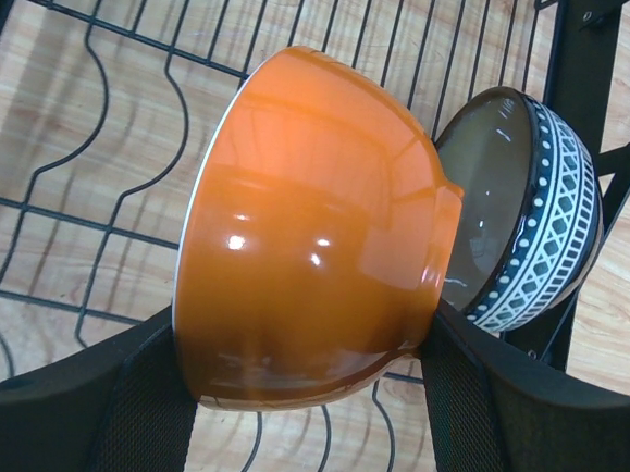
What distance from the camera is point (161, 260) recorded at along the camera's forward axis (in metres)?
0.24

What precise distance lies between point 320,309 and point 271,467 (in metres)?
0.18

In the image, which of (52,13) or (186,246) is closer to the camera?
(186,246)

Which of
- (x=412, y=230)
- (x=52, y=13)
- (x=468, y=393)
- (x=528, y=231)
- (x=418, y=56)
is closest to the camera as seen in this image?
(x=468, y=393)

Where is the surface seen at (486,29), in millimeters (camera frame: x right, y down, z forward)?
(112, -134, 298)

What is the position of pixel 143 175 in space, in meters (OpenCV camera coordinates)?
(-0.086, -0.030, 0.239)

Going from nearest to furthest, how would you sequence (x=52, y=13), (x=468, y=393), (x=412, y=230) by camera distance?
(x=468, y=393)
(x=412, y=230)
(x=52, y=13)

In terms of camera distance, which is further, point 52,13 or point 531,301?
point 52,13

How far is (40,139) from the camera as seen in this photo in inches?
9.01

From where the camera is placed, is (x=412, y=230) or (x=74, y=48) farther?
(x=74, y=48)

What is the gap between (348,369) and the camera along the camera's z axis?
0.11 metres

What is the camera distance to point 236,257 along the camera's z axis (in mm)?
93

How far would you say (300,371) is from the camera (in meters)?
0.10

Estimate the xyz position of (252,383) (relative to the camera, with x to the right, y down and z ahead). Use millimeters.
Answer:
(-14, 33, 105)

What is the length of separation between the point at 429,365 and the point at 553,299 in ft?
0.27

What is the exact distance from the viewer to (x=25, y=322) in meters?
0.22

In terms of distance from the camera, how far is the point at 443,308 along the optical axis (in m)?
0.12

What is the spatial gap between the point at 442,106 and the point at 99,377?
0.841ft

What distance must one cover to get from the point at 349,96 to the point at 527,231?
0.09 m

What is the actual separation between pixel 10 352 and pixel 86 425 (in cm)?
17.9

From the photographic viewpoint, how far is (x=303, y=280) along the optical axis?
3.83 inches

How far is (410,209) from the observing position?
0.11m
